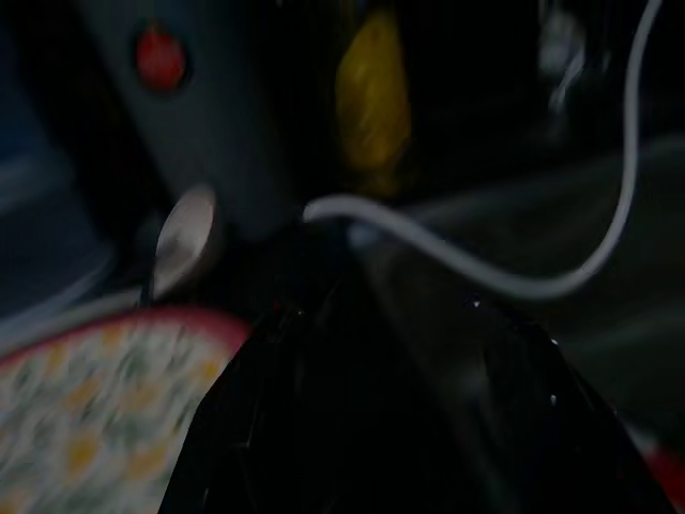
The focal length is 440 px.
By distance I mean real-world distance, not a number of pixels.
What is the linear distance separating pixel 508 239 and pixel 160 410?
13.79 inches

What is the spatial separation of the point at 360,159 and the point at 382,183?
0.03 metres

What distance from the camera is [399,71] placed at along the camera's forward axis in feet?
1.35

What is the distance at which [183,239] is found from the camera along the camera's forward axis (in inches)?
12.52

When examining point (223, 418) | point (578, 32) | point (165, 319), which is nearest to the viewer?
point (223, 418)

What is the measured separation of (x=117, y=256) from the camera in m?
0.39

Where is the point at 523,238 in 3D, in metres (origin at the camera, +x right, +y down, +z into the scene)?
(0.180, -0.018, 0.435)

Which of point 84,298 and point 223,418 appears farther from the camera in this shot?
point 84,298

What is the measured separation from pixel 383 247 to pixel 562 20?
28.3 cm

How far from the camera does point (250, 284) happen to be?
0.33m

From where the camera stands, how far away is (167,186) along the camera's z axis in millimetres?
363

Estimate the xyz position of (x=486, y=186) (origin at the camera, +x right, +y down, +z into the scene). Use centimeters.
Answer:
(14.1, -6.9, 43.4)

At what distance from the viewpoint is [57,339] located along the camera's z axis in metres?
0.26

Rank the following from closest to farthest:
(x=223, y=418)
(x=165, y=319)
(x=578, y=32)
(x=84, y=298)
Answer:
(x=223, y=418) < (x=165, y=319) < (x=84, y=298) < (x=578, y=32)

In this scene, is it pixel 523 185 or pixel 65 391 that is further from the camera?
pixel 523 185

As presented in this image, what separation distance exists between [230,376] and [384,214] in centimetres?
33.8

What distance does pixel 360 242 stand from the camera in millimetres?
404

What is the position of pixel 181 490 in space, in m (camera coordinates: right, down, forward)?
(-0.023, 0.033, 0.061)

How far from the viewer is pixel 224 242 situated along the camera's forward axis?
0.36m

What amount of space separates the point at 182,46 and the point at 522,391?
1.046ft

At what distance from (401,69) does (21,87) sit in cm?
32.8

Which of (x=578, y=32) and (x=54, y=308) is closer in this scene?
(x=54, y=308)

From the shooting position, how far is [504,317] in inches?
3.67
